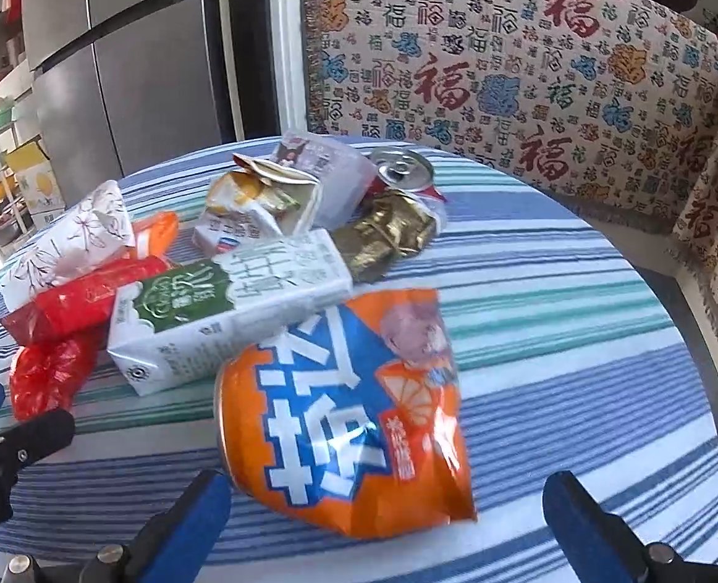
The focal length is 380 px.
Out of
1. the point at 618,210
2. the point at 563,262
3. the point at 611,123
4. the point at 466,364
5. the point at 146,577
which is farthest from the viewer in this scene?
the point at 618,210

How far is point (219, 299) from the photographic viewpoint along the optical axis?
0.155 metres

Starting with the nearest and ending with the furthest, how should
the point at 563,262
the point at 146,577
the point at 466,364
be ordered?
the point at 146,577 → the point at 466,364 → the point at 563,262

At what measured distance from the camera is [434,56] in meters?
0.651

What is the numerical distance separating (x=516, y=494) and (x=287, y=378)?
0.098 meters

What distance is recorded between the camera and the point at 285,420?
10.6cm

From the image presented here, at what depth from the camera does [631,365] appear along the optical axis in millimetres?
168

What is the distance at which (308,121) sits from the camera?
2.680 feet

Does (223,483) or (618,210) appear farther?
(618,210)

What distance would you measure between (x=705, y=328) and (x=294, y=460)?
944mm

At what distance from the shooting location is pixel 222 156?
1.298ft

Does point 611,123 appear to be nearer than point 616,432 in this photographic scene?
No

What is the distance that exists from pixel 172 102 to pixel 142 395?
94.2cm

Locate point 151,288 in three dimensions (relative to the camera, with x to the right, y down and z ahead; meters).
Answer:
(-0.098, -0.005, 0.160)

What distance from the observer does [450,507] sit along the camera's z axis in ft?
0.326

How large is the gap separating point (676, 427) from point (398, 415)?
0.159 meters

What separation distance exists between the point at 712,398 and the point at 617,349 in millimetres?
754

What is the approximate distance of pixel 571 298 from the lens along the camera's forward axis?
0.685ft

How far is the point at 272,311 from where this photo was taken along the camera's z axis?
0.154 meters

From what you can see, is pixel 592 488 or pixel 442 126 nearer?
pixel 592 488

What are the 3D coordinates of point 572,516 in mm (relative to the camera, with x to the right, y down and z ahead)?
(55, 56, 74)

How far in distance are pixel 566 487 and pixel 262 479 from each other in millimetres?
87

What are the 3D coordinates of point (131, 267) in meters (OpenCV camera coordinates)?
(-0.118, -0.017, 0.173)
